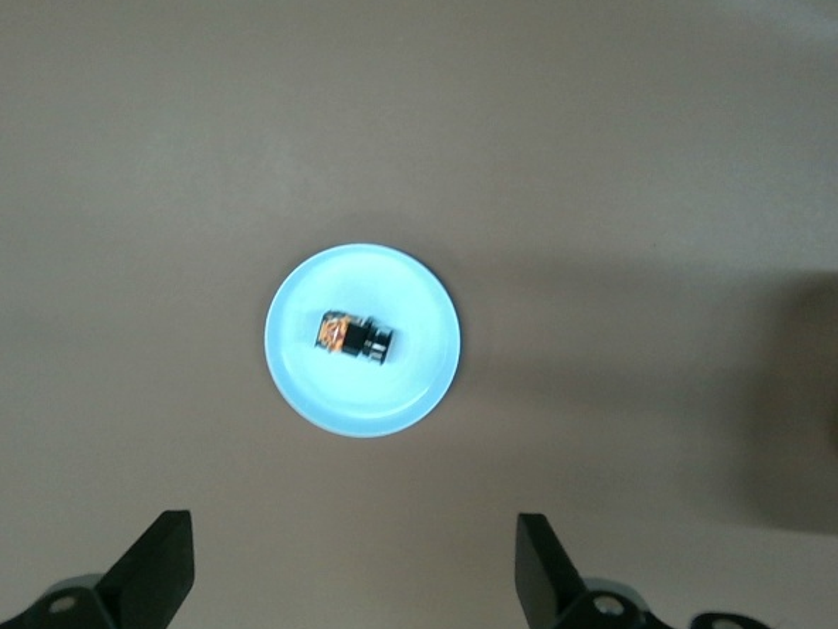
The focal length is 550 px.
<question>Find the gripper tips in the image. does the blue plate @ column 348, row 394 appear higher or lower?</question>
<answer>higher</answer>
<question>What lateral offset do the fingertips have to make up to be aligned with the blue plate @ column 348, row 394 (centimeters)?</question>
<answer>left by 3.1</answer>
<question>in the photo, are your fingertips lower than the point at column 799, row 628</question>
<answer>no</answer>
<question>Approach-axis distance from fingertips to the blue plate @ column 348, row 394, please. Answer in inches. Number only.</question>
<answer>14.9</answer>
